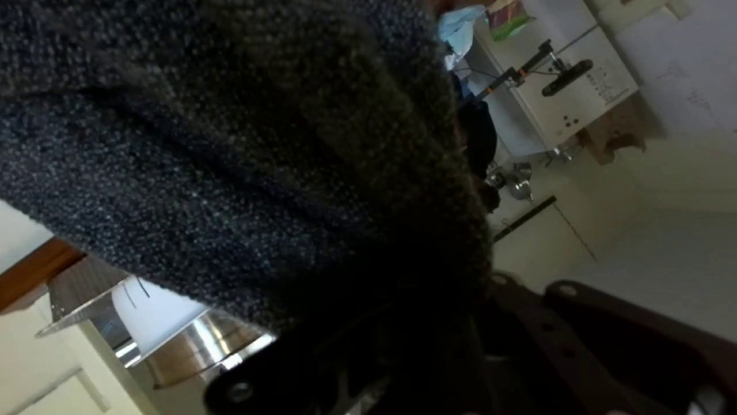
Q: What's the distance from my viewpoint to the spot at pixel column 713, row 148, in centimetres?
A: 275.0 cm, roughly.
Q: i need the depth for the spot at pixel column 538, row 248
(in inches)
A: That's 150.7 in.
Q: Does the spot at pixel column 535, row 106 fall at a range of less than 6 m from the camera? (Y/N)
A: Y.
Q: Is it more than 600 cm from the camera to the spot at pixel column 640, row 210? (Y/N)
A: N.
